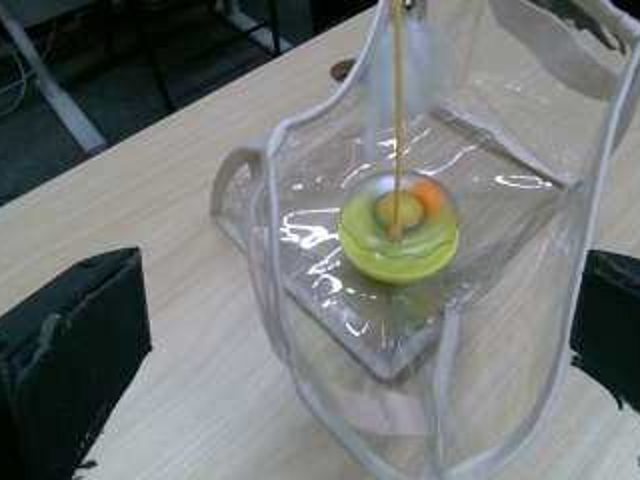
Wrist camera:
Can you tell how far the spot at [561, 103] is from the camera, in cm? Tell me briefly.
Along the camera's viewing axis, the spot at [561, 103] is 44.6 cm out.

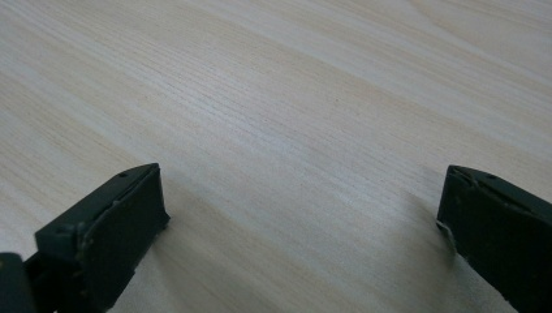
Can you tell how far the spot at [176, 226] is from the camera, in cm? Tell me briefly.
Along the camera's viewing axis, the spot at [176, 226] is 10.1 cm out.

